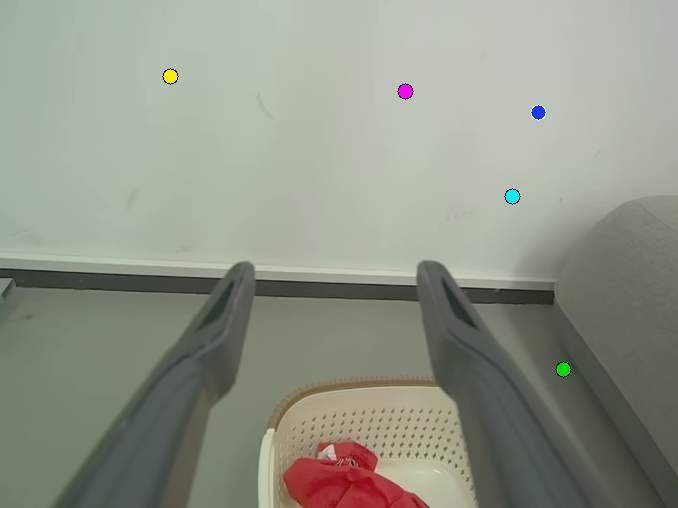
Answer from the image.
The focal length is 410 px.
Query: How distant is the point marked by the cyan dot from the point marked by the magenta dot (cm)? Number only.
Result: 28.1
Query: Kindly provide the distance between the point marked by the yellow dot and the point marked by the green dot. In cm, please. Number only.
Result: 79.6
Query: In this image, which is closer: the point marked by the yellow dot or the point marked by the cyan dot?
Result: point marked by the yellow dot
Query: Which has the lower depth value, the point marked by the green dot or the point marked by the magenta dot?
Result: point marked by the magenta dot
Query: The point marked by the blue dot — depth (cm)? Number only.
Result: 65.3
